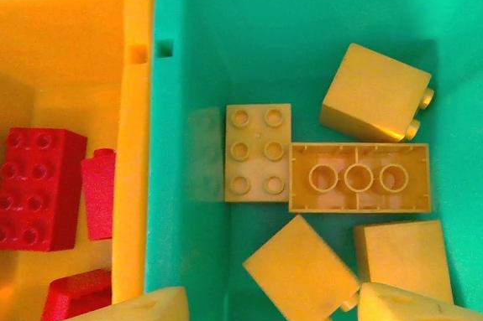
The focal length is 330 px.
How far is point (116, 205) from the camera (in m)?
0.103
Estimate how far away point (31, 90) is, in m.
0.188
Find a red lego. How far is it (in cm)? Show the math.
Pixel: (42, 180)
Edges: (32, 250), (46, 129)
Size in pixels = √((46 − 32)² + (250 − 129)²) = 122 px
Actual size ≈ 6.2 cm
Depth = focal length × actual size ÷ size in pixels = 330 × 6.2 ÷ 122 = 16.8 cm
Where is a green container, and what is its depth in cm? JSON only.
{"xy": [260, 38], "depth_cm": 14.0}
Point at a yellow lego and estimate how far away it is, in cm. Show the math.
Pixel: (375, 95)
Edges: (333, 81), (414, 114)
Size in pixels = √((414 − 333)² + (114 − 81)²) = 87 px
Actual size ≈ 3.8 cm
Depth = focal length × actual size ÷ size in pixels = 330 × 3.8 ÷ 87 = 14.4 cm
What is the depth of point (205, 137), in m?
0.127
